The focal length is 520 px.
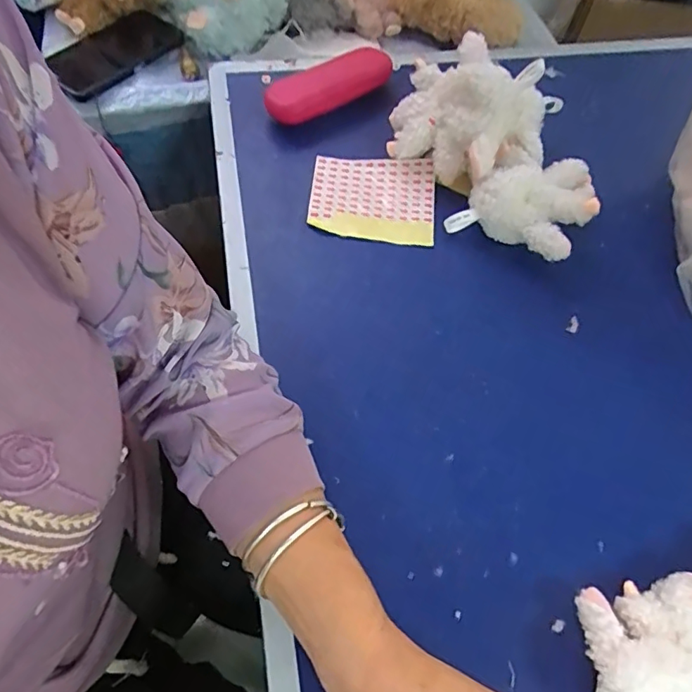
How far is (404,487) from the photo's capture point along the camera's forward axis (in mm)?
382

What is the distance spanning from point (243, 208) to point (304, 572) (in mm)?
331

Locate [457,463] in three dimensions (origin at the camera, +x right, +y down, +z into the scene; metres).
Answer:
(0.085, 0.090, 0.396)

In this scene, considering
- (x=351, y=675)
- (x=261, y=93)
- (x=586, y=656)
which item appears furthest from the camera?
(x=261, y=93)

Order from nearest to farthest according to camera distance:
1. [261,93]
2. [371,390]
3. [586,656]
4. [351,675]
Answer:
[351,675] → [586,656] → [371,390] → [261,93]

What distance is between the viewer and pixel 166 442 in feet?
1.102

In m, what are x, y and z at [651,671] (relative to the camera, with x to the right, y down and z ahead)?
(0.174, 0.186, 0.296)

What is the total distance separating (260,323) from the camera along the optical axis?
1.430ft

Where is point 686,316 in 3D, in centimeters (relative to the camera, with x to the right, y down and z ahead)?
(28.9, -2.5, 44.1)

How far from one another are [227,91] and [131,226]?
346 mm

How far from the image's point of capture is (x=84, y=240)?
0.241 metres

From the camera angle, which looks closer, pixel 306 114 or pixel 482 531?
pixel 482 531

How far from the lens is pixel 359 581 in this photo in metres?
0.291

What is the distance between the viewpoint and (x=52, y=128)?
0.219m

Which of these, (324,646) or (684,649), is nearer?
(324,646)

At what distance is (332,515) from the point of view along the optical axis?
31.6 centimetres

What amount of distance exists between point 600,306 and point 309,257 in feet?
0.910

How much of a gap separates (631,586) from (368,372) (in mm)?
236

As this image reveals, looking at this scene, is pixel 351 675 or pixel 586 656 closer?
pixel 351 675

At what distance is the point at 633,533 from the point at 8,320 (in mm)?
408

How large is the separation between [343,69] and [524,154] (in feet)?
0.662

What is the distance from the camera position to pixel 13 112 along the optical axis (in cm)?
20.3

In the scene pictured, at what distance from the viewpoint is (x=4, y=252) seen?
8.22 inches
